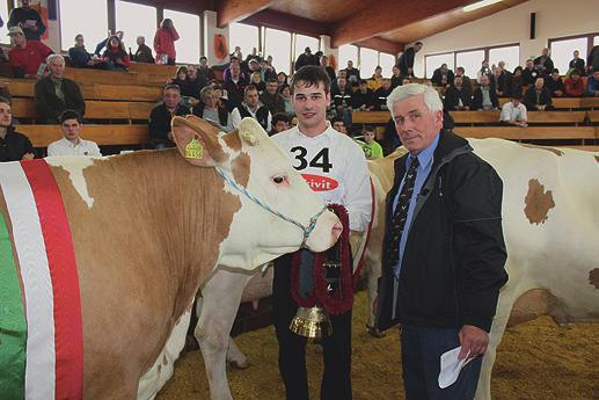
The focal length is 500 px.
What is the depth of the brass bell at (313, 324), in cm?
238.5
